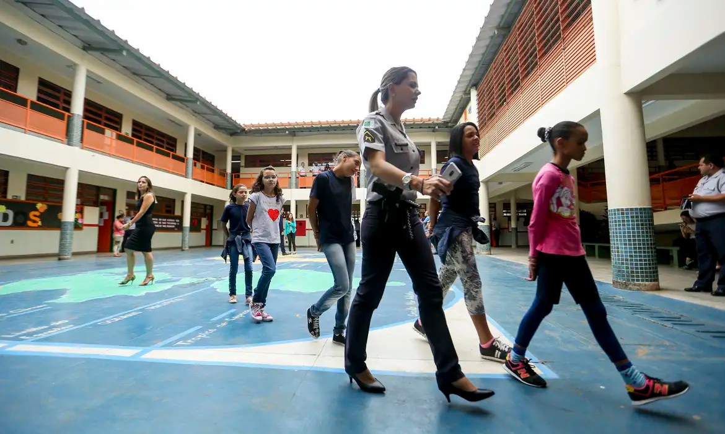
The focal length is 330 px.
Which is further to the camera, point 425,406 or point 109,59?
point 109,59

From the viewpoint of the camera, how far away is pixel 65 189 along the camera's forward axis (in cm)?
1003

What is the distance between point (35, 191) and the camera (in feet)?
36.0

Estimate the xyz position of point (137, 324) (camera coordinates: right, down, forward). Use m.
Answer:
(-2.10, 1.00, 3.05)

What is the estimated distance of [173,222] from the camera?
1708 centimetres

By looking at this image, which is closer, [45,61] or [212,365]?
[212,365]

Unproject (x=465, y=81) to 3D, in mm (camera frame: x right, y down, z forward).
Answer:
(4052, -5350, 12914)

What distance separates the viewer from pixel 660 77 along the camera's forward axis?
4336mm

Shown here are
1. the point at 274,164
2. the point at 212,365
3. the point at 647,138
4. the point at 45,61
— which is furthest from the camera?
the point at 274,164

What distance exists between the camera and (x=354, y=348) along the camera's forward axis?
5.70 ft

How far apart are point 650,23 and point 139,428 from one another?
21.6 ft

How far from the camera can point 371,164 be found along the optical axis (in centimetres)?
154

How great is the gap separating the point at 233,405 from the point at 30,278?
6839mm

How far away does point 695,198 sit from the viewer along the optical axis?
433cm

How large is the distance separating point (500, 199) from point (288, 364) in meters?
20.1

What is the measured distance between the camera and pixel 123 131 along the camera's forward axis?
14.2 meters

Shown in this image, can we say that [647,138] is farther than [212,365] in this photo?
Yes

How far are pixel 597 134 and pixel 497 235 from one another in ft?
40.8

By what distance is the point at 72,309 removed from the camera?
3604mm

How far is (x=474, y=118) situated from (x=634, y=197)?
30.6ft

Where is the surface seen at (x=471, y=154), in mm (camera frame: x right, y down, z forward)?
(757, -431, 2264)

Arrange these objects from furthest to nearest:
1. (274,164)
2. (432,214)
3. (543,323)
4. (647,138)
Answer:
(274,164) → (647,138) → (543,323) → (432,214)

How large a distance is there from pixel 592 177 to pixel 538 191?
564 inches
